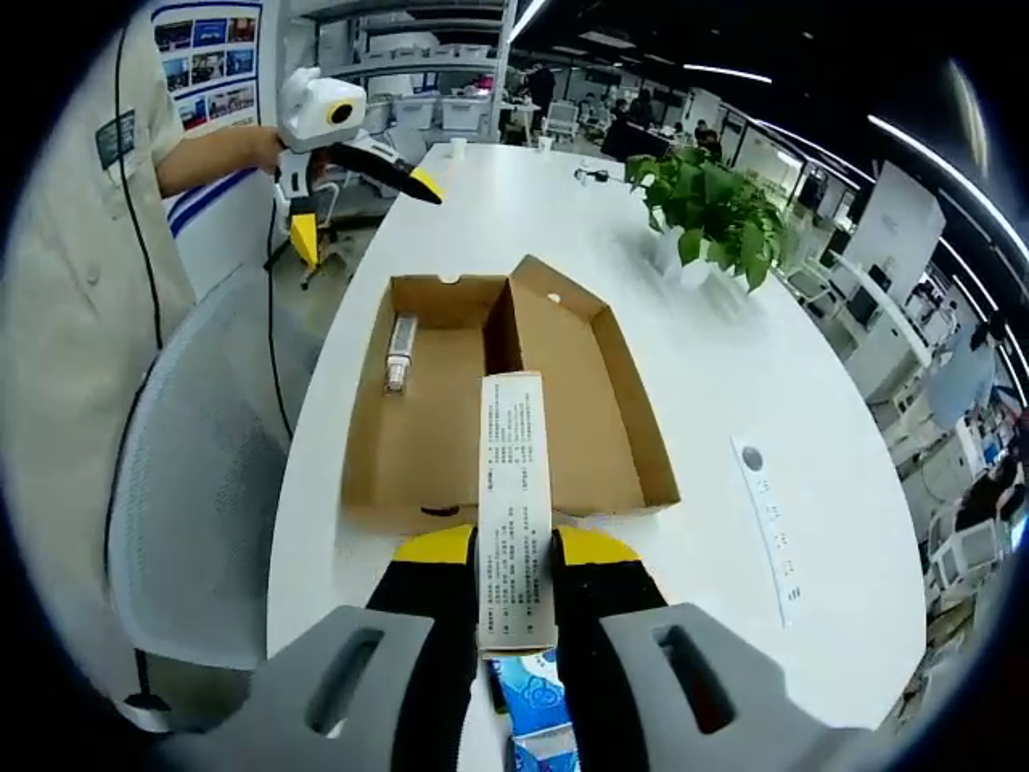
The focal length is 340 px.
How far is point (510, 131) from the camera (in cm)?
431.6
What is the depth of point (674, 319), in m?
0.564
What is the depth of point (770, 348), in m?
0.567
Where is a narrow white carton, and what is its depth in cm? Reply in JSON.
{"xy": [516, 587], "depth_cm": 9.9}
